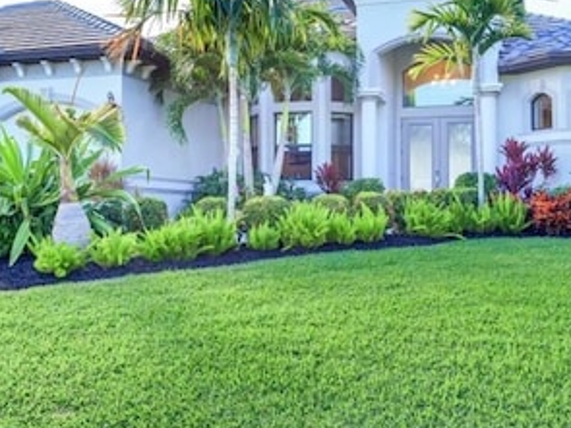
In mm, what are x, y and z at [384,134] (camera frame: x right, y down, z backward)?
(2349, -1934, -17598)

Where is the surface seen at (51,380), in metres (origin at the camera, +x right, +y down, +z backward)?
(-1.66, 1.16, -5.21)

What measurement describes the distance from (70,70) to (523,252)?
9.71 m

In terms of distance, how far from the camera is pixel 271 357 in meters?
5.49

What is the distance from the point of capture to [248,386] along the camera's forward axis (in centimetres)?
510

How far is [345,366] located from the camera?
5.35 meters

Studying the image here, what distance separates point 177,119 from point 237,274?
25.0ft

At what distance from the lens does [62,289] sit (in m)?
7.37

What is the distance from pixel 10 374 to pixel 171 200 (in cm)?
1089

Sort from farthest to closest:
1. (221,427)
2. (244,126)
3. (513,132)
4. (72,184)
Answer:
(513,132), (244,126), (72,184), (221,427)

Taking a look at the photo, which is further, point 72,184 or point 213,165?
point 213,165

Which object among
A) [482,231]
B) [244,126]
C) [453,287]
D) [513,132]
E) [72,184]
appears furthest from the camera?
[513,132]

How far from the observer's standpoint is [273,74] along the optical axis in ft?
48.7

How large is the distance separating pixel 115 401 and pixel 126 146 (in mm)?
10020

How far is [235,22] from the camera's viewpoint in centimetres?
999

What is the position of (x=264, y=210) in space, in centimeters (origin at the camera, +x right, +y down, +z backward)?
(-30, -7, -997)

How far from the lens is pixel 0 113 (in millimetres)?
14910

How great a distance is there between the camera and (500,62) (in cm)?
1638

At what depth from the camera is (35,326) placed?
6.20 metres

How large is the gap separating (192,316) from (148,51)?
9.39 m

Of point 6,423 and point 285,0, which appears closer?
point 6,423

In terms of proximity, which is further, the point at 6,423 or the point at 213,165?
the point at 213,165

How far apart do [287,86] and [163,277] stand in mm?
8167
